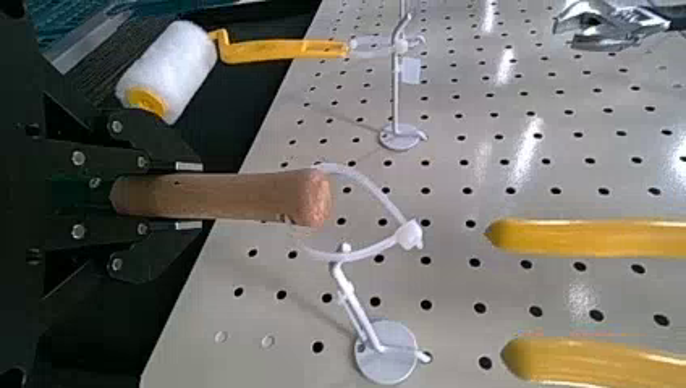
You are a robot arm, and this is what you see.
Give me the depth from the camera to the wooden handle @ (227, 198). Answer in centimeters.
10.9

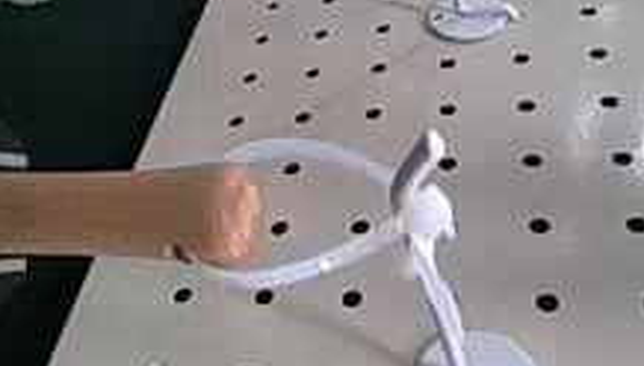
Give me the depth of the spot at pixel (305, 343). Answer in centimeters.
19.3

